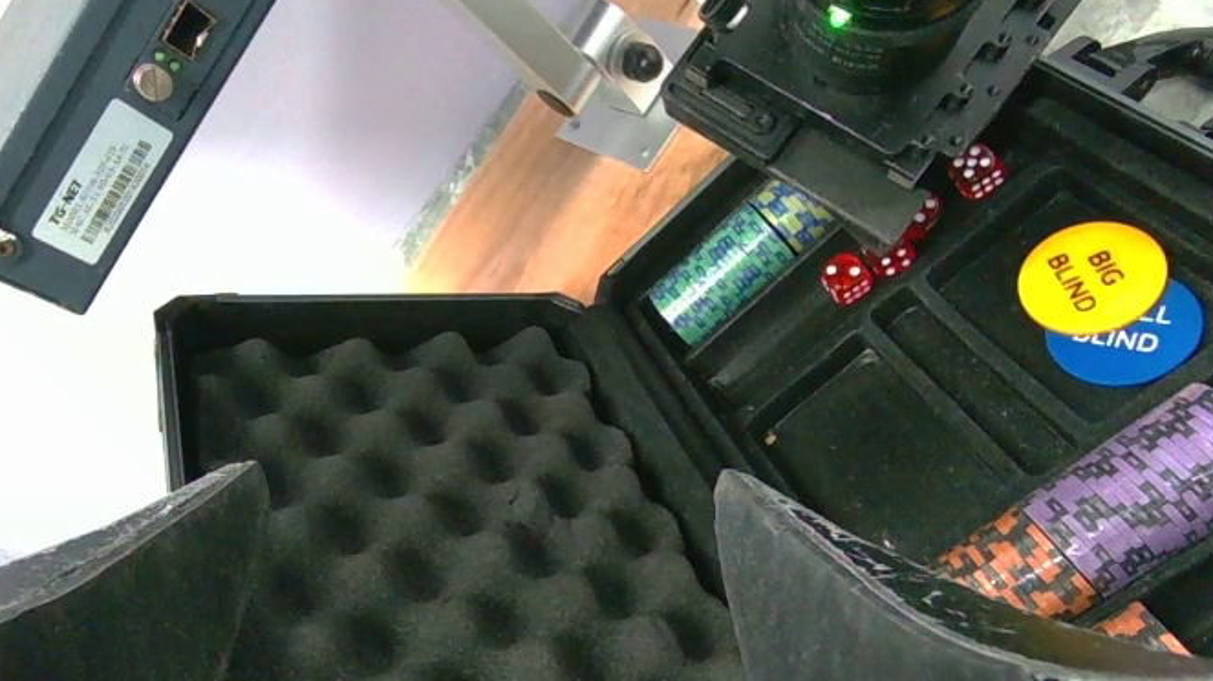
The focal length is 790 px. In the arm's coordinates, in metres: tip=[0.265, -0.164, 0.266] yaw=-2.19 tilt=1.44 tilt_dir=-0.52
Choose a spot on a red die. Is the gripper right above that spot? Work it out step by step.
Red die: pixel (987, 169)
Going straight down, the gripper lands at: (877, 677)
Gap right in the image ≈ 0.097 m
Gap up in the image ≈ 0.202 m
Image right, in the arm's axes = (cos(yaw), sin(yaw)) = (cos(-2.19), sin(-2.19)) = (-0.580, -0.814)
Image up, in the arm's axes = (-sin(yaw), cos(yaw)) = (0.814, -0.580)
Move = gap right * image right + gap up * image up = 0.097 * (-0.580, -0.814) + 0.202 * (0.814, -0.580) = (0.108, -0.196) m
Goal = tip + move = (0.265, -0.164) + (0.108, -0.196) = (0.373, -0.360) m
Distance to move = sqrt(0.108^2 + (-0.196)^2) = 0.224 m
Lined up (within 0.02 m)? 0.224 >= 0.02, so no
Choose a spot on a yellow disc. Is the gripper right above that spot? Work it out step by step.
Yellow disc: pixel (1094, 273)
Going straight down, the gripper lands at: (877, 677)
Gap right in the image ≈ 0.119 m
Gap up in the image ≈ 0.139 m
Image right, in the arm's axes = (cos(yaw), sin(yaw)) = (cos(-2.19), sin(-2.19)) = (-0.580, -0.814)
Image up, in the arm's axes = (-sin(yaw), cos(yaw)) = (0.814, -0.580)
Move = gap right * image right + gap up * image up = 0.119 * (-0.580, -0.814) + 0.139 * (0.814, -0.580) = (0.044, -0.177) m
Goal = tip + move = (0.265, -0.164) + (0.044, -0.177) = (0.309, -0.341) m
Distance to move = sqrt(0.044^2 + (-0.177)^2) = 0.182 m
Lined up (within 0.02 m)? 0.182 >= 0.02, so no
